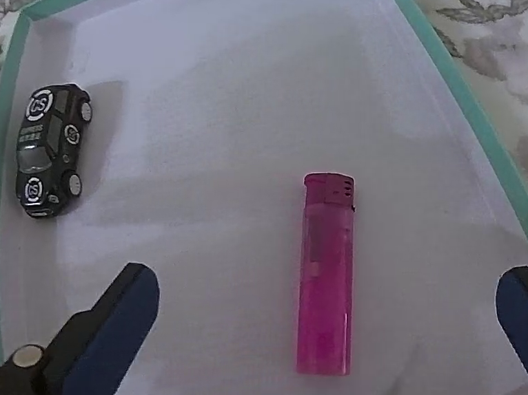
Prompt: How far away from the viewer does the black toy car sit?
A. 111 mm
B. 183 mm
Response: B

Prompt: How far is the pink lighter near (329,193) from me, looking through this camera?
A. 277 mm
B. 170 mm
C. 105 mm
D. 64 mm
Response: B

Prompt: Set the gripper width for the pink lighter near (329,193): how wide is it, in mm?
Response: 19 mm

